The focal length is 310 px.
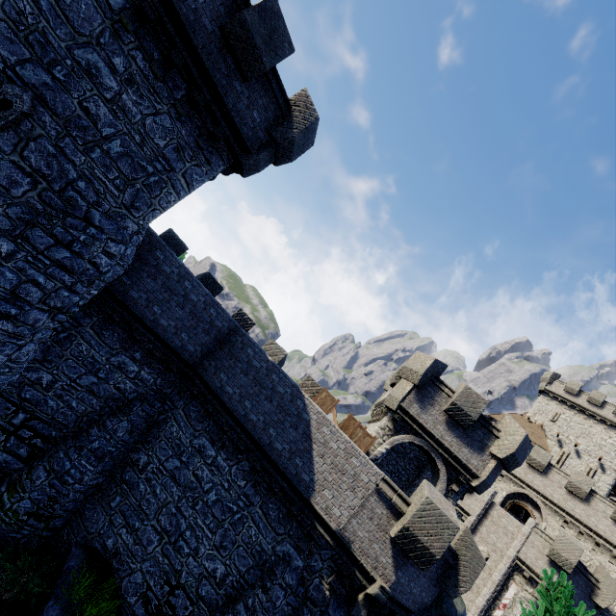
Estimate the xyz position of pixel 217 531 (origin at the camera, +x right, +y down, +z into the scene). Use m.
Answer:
(-3.33, 8.20, 11.29)

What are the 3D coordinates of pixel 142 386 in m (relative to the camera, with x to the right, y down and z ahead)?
(-6.85, 3.25, 12.77)

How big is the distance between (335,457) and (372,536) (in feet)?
8.96

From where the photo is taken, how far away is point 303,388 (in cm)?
1684

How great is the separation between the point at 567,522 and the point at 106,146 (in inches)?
1497

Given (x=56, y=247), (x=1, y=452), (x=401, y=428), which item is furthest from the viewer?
(x=401, y=428)

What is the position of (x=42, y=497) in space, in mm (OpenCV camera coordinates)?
(-9121, 6505, 10594)

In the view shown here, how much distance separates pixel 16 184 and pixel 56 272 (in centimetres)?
225

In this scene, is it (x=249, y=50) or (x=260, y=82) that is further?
(x=260, y=82)

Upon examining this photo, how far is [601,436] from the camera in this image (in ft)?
122

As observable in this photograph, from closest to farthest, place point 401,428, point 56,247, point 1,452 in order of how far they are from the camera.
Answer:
point 56,247
point 1,452
point 401,428

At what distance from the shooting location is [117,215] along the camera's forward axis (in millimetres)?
9047

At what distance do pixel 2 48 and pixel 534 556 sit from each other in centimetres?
3541

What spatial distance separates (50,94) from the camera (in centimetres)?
737

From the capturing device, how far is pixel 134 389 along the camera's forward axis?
12641 millimetres

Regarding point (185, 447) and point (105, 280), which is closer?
point (105, 280)

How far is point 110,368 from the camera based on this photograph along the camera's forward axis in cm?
1210

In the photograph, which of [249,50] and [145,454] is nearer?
[249,50]

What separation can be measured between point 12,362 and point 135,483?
6.49 meters

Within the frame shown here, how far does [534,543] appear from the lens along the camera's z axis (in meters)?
21.9

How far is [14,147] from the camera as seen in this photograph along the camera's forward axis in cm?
734

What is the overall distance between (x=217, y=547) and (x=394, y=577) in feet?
20.4

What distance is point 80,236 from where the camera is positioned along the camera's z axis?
845 centimetres
